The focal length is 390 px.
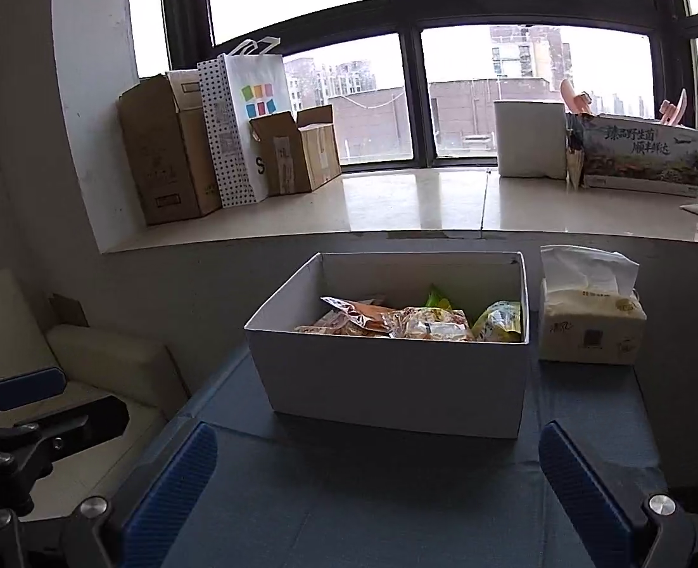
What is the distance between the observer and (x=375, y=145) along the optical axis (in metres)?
1.114

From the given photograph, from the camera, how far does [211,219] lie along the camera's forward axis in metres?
0.895

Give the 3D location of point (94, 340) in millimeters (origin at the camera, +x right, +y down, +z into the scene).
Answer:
(-773, 155, 985)

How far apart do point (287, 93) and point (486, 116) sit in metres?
0.590

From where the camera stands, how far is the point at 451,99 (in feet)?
3.208

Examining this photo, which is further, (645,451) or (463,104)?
(463,104)

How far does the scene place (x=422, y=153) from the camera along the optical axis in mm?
1048

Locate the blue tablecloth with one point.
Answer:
(381, 558)

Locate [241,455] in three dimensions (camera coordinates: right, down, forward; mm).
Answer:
(-123, 188, 393)

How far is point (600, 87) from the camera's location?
0.801 m

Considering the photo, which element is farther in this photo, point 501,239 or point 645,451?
point 501,239

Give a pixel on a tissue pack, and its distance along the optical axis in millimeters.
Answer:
(593, 317), 390 millimeters

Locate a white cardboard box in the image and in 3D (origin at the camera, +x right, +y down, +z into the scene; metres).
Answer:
(400, 390), at (0.050, 0.102, 0.365)

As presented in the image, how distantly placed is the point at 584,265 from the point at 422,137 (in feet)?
2.391

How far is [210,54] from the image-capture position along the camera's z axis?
112.2cm

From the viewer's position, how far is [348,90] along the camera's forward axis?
3.485 ft

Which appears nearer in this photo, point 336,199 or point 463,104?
point 336,199

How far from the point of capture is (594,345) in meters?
0.403

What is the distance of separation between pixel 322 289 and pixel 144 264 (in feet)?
1.646

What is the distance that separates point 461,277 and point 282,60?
927 millimetres
